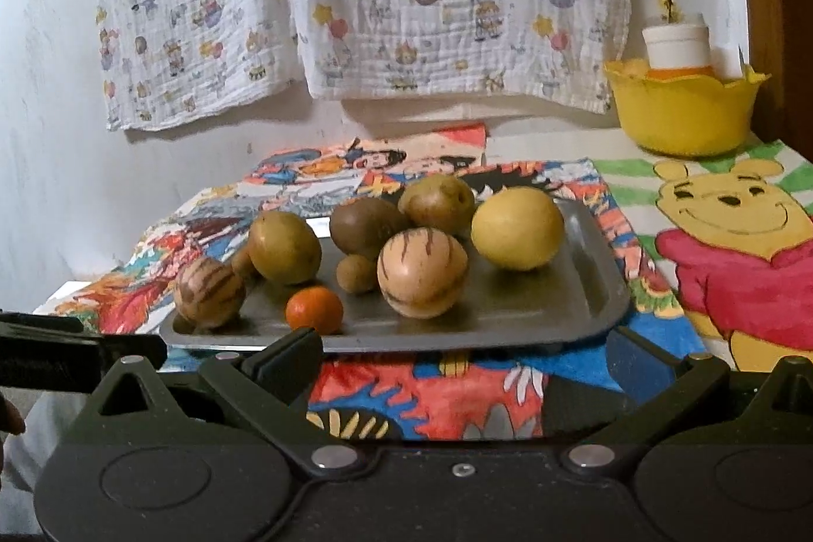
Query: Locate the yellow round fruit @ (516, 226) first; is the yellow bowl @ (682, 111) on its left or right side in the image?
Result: right
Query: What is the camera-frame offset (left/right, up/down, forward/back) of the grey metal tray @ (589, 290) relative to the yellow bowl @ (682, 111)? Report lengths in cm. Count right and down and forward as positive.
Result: [-15.8, +16.0, -16.2]
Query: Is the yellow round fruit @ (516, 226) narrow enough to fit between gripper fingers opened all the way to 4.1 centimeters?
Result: No.
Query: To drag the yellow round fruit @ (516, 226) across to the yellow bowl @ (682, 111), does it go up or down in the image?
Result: up
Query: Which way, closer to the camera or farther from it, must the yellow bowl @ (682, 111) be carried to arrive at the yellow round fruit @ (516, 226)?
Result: closer
